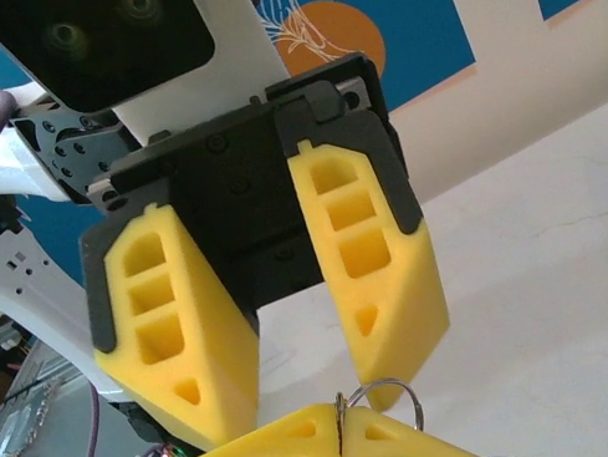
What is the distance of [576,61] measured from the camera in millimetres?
720

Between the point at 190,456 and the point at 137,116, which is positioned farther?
the point at 190,456

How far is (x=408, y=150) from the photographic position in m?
0.765

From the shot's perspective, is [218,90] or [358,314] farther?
[218,90]

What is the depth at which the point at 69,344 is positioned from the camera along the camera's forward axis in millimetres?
459

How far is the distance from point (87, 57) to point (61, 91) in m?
0.012

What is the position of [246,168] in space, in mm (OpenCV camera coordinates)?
(-17, -18, 150)

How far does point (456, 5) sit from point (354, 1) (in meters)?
0.142

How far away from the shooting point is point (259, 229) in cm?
16.2

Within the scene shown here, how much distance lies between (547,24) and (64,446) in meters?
0.969

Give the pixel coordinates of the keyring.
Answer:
[398, 390]

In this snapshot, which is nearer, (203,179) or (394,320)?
(394,320)

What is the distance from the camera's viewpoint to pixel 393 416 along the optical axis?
48.5cm

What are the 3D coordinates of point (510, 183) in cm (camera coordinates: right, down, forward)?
(28.8, -6.2, 66.7)

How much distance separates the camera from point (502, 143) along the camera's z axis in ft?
2.536

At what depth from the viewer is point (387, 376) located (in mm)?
97

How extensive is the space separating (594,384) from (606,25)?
561 millimetres

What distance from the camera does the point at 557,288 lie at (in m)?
0.495
